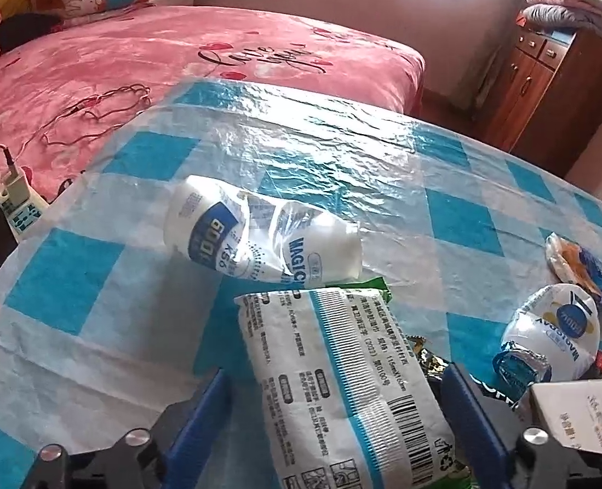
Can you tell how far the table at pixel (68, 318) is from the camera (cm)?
About 12.4 cm from the camera.
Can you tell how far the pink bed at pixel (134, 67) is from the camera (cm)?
About 60.0 cm from the camera.
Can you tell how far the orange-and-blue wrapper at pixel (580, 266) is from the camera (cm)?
About 18.5 cm from the camera.
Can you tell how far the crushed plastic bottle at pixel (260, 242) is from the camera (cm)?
About 14.5 cm from the camera.
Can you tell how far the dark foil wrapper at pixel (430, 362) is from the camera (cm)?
About 11.3 cm from the camera.
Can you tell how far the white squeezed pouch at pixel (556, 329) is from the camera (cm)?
About 13.2 cm from the camera.
